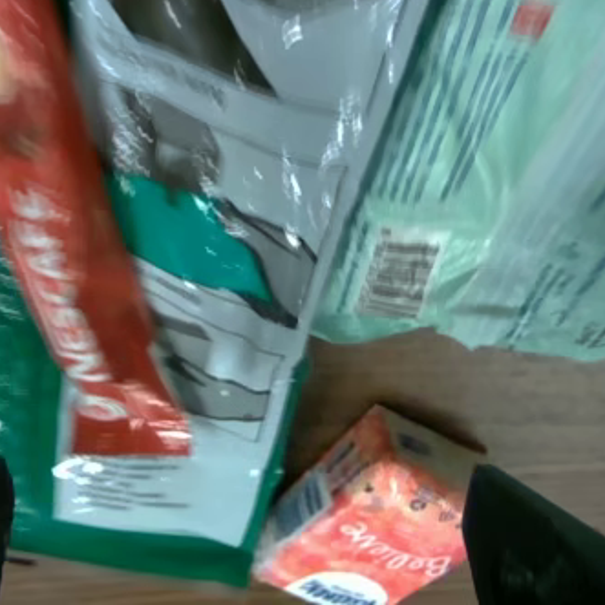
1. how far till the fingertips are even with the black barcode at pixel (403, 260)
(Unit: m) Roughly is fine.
0.04 m.
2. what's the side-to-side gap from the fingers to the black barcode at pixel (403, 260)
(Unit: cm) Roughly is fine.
4 cm to the right.
